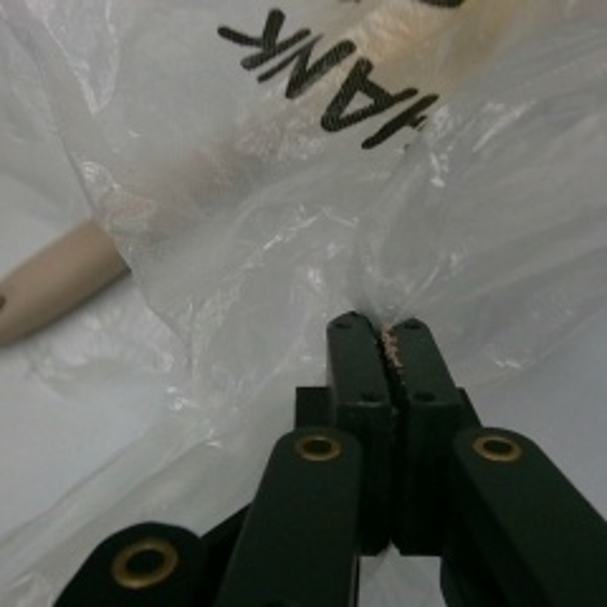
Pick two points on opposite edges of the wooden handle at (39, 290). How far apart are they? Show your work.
Physical size ≈ 2.2 cm
Endpoints: (22, 264), (59, 319)
Apparent size = sqrt((59 - 22)^2 + (319 - 264)^2) = 66 px
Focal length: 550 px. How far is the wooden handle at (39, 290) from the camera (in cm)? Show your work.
Depth = focal length * physical size / apparent size = 550 * 2.2 / 66 = 18.3 cm
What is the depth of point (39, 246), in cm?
20.1
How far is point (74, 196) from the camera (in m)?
0.212
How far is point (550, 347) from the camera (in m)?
0.165
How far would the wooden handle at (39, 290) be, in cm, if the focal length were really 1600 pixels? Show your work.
Depth = focal length * physical size / apparent size = 1600 * 2.2 / 66 = 53.3 cm
